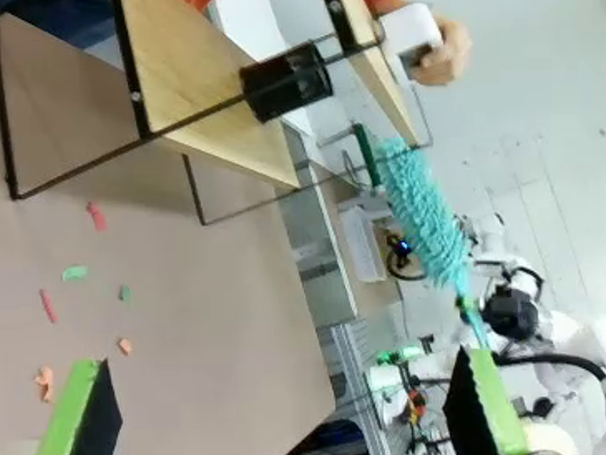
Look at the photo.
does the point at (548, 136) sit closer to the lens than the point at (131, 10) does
no
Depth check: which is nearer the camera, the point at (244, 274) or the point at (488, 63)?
point at (244, 274)
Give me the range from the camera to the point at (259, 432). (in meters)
0.822
